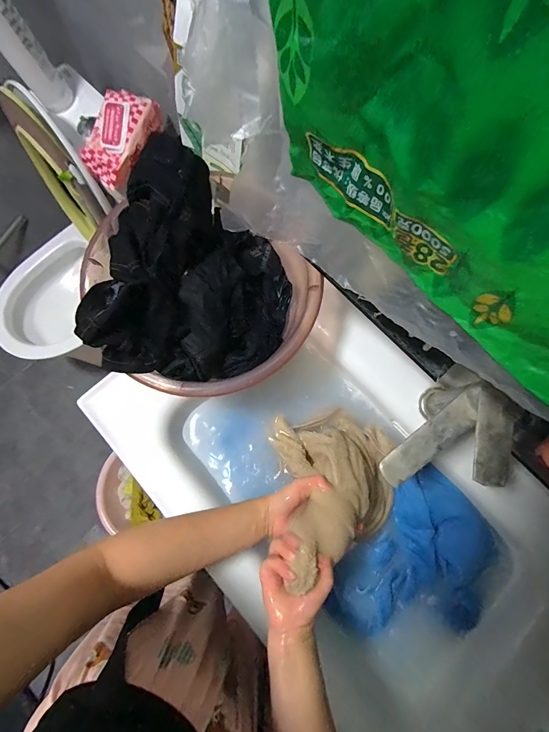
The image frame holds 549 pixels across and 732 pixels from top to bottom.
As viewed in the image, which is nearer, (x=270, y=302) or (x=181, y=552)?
(x=181, y=552)

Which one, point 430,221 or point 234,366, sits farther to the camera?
point 234,366

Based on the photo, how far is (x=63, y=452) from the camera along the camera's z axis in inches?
52.73

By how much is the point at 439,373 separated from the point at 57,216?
1.699m

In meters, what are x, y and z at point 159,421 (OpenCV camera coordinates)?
(-0.199, 0.096, 0.565)

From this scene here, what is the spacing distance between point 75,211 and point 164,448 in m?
0.850

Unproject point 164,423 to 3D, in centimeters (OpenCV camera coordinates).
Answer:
(-19.2, 10.0, 56.6)

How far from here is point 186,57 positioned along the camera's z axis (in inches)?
8.77

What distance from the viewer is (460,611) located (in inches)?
20.04

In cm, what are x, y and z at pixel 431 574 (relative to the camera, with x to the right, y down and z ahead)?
(25.2, 33.5, 52.2)

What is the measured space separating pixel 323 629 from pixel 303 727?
0.188 metres

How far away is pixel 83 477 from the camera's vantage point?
131.3cm

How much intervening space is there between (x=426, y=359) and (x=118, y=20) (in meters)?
1.217

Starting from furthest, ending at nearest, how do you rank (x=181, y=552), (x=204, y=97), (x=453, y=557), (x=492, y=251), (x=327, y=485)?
(x=453, y=557)
(x=327, y=485)
(x=181, y=552)
(x=204, y=97)
(x=492, y=251)

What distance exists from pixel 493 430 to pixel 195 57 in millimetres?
432

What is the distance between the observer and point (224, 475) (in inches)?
22.37

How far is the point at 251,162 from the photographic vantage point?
28.3cm

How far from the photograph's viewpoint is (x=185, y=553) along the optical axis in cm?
38.9

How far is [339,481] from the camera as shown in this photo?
0.456 m

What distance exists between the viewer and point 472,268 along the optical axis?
0.624 ft

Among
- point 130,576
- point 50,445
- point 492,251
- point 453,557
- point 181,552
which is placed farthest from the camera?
point 50,445

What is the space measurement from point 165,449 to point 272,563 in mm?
264
